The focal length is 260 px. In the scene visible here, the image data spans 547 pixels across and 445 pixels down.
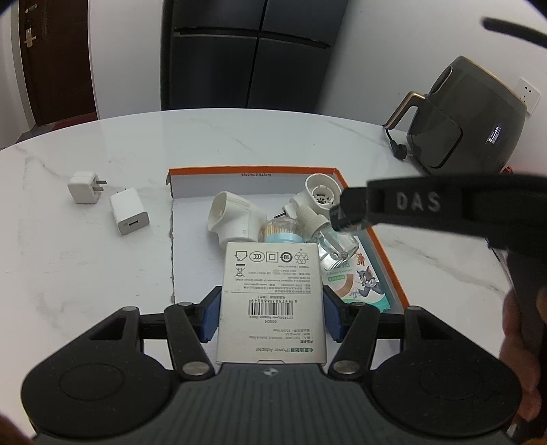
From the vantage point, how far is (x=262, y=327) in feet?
0.415

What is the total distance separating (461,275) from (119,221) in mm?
519

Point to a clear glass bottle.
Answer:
(337, 245)

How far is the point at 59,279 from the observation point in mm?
220

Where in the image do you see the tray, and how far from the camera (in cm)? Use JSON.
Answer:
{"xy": [253, 170], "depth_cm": 32.5}

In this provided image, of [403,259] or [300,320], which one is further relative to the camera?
[403,259]

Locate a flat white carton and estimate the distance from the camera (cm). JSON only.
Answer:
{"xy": [272, 301], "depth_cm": 13.5}

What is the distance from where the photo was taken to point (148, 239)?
281 millimetres

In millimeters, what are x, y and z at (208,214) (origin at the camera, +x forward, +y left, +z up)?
(318, 82, 25)

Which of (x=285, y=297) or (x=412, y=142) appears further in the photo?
(x=412, y=142)

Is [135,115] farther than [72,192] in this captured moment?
Yes

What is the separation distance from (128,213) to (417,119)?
62.2 centimetres

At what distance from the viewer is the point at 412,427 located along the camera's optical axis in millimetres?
35

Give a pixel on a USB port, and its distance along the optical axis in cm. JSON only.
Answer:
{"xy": [133, 223], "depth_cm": 27.5}

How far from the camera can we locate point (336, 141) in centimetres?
51.1

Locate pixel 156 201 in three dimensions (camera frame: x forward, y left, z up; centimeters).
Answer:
(31.9, 15.8, 4.4)

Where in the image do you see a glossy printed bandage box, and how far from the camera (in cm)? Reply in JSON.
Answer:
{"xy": [362, 284], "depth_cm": 26.1}

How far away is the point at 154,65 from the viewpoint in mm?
903

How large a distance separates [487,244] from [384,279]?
0.388 meters

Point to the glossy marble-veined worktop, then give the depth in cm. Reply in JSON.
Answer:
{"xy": [103, 260], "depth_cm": 25.0}

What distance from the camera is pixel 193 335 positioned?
0.077 m

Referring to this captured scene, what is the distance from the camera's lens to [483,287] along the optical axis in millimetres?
343

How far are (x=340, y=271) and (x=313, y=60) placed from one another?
128.9cm
